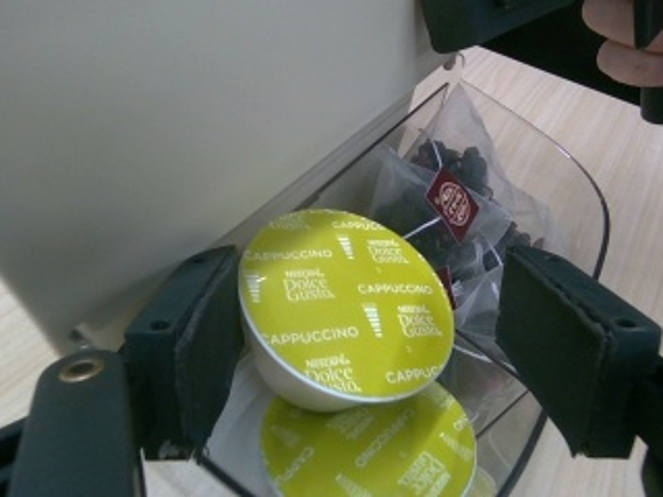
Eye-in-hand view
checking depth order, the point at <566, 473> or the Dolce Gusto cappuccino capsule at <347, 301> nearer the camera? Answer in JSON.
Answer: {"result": "Dolce Gusto cappuccino capsule at <347, 301>"}
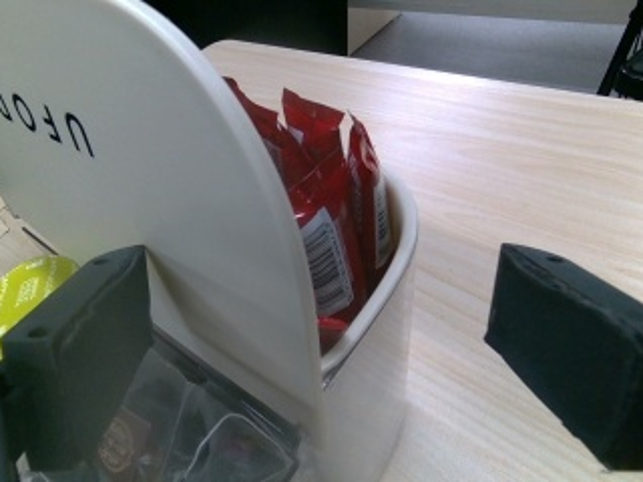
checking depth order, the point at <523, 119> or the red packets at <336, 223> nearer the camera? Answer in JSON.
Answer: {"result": "red packets at <336, 223>"}
